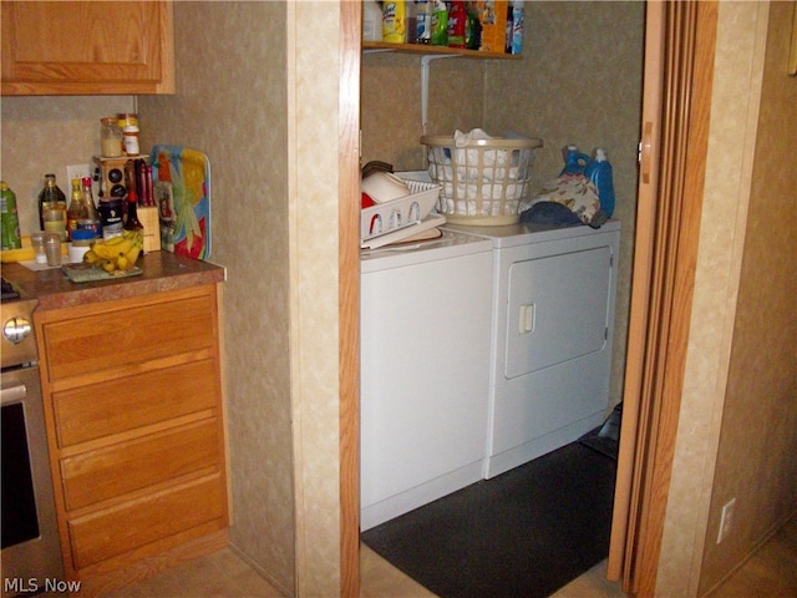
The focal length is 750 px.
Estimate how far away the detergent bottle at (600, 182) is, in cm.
294.5
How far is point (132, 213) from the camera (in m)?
2.32
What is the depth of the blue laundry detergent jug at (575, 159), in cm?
298.4
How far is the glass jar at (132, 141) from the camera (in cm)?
234.2
